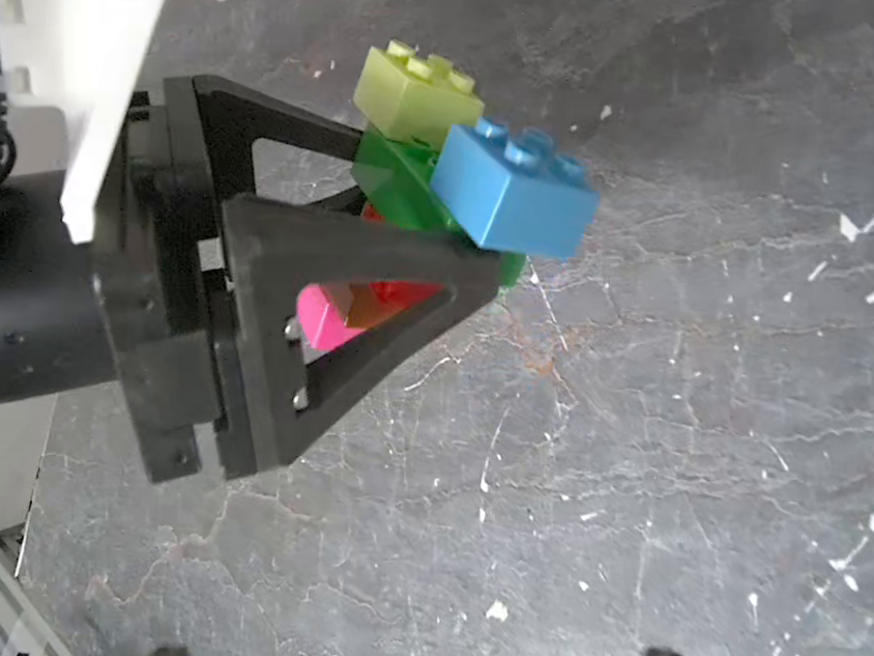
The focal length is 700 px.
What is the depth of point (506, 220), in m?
0.177
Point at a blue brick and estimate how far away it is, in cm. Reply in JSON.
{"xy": [511, 189], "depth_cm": 17.3}
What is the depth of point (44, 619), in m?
0.577
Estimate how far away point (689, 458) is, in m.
0.272
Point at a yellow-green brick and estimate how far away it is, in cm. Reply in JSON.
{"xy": [414, 97], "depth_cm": 22.1}
